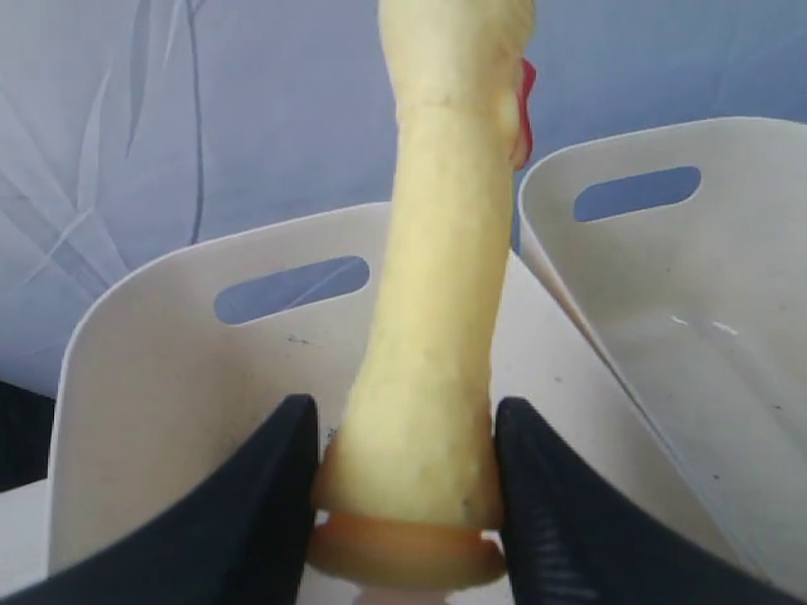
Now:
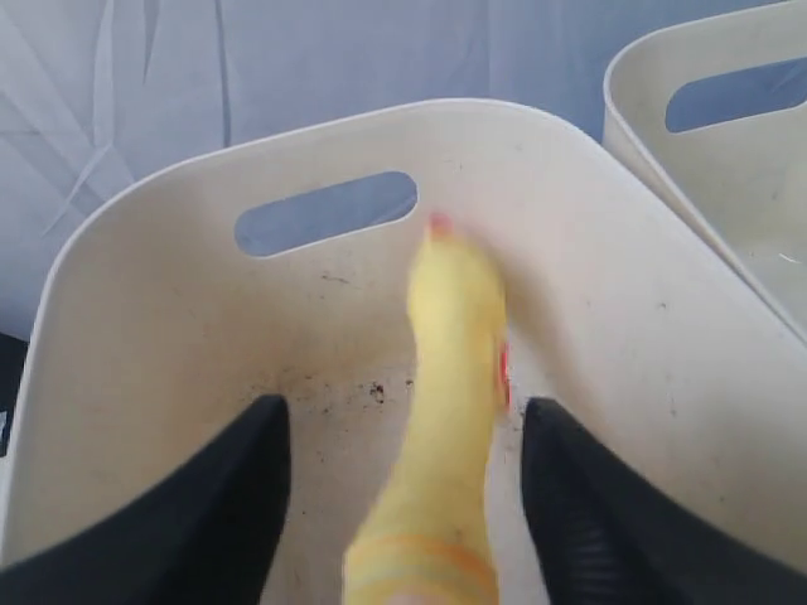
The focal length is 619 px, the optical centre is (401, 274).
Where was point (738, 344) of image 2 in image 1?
[603, 412]
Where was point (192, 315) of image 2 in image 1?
[176, 376]
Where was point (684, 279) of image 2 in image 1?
[569, 359]
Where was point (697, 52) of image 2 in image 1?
[596, 160]
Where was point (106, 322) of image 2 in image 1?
[112, 389]
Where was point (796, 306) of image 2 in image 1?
[682, 362]
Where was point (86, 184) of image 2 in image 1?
[67, 242]
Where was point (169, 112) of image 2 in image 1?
[148, 182]
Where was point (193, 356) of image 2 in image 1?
[176, 411]
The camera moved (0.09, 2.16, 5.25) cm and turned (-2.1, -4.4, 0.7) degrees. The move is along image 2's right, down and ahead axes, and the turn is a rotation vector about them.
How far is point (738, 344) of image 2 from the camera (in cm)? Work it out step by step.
In image 1: (603, 412)
Lens distortion: small
Without the rotation = (603, 412) rotated by (2.1, 4.4, -0.7) degrees = (657, 389)
Shift in x = 657 - 738 = -81 px
Pixels from centre = 657 - 401 = 256 px
Depth = (focal length * move right - pixels from centre * move ahead) / shift = (619 * 0.09 - 256 * 5.25) / (-81) = (55.71 - 1344) / (-81) = -1288.29 / (-81) = 15.9 cm
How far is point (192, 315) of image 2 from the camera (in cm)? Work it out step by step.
In image 1: (176, 376)
Lens distortion: small
Without the rotation = (176, 376) rotated by (2.1, 4.4, -0.7) degrees = (231, 353)
Shift in x = 231 - 192 = 39 px
Pixels from centre = 231 - 401 = -170 px
Depth = (focal length * move right - pixels from centre * move ahead) / shift = (619 * 0.09 - (-170) * 5.25) / 39 = (55.71 - (-892.5)) / 39 = 948.21 / 39 = 24.3 cm
